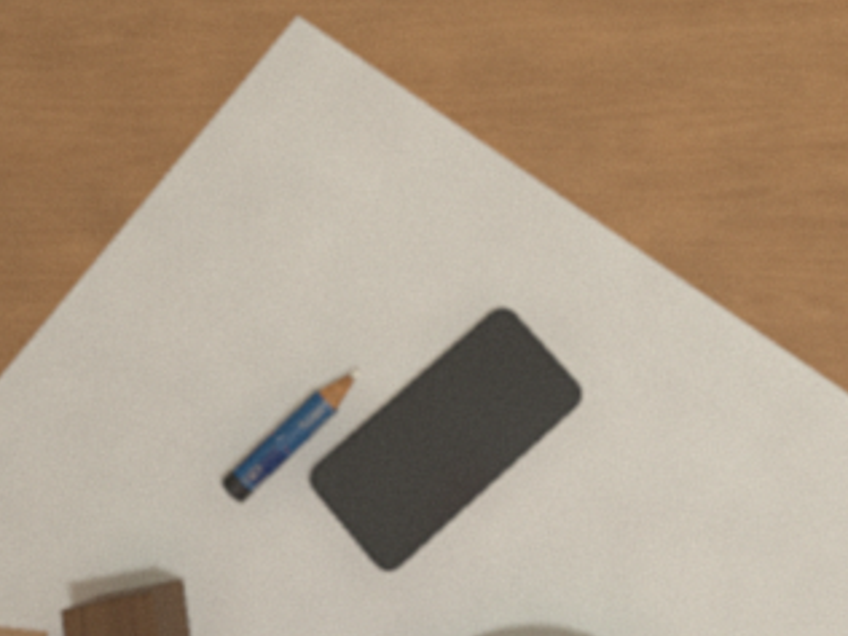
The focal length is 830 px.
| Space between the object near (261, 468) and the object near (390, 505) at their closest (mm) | 13 |
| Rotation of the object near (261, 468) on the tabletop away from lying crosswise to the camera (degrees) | 44 |
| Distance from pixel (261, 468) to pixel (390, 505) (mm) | 77 |
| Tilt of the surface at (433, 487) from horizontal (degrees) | 0 |
